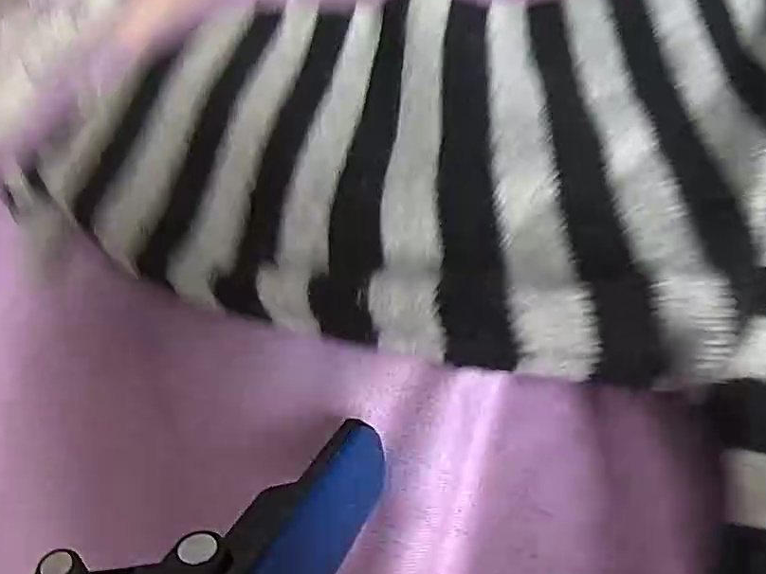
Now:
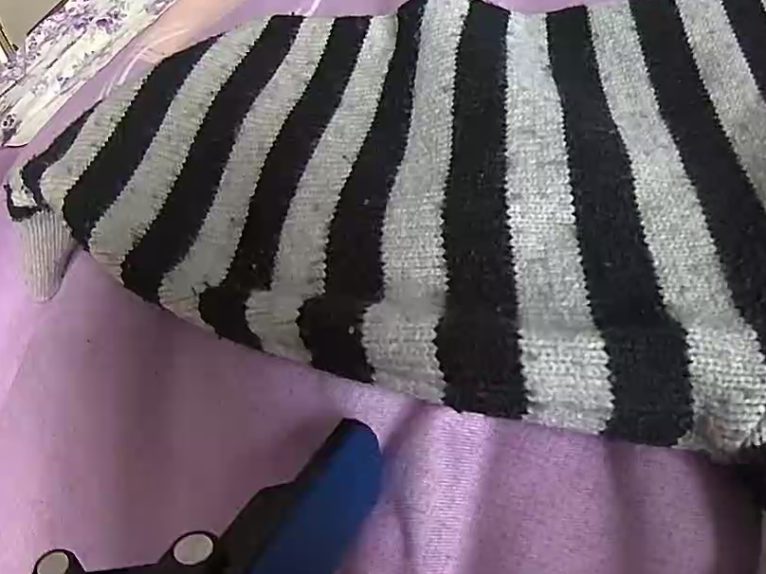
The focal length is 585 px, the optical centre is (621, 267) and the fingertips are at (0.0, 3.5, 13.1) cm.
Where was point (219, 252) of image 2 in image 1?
[226, 238]
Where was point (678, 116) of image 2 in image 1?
[652, 99]
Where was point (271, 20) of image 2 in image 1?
[257, 15]
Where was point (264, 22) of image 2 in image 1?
[249, 16]
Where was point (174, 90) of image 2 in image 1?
[171, 85]
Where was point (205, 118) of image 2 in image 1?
[203, 112]
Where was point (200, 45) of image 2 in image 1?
[184, 35]
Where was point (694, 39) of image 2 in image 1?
[665, 30]
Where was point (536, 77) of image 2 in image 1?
[518, 65]
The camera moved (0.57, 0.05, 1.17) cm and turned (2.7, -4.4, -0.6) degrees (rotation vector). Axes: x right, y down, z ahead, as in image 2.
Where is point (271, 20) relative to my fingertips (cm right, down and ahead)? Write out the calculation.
Match in image 1: (257, 15)
Lens distortion: too large to triangulate
Estimated depth ≈ 17.2 cm
Right of the camera ≈ -12.8 cm
Down from the camera ≈ -9.0 cm
Offset = (right, down, depth) − fingertips = (-12.8, -9.0, 17.2) − (0.0, 3.5, 13.1) = (-12.8, -12.5, 4.1) cm
Is that point where the fingertips would close? no
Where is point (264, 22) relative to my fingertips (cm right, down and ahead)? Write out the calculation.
Match in image 1: (249, 16)
Lens distortion: too large to triangulate
Estimated depth ≈ 17.1 cm
Right of the camera ≈ -13.1 cm
Down from the camera ≈ -9.0 cm
Offset = (right, down, depth) − fingertips = (-13.1, -9.0, 17.1) − (0.0, 3.5, 13.1) = (-13.1, -12.5, 4.0) cm
Is that point where the fingertips would close? no
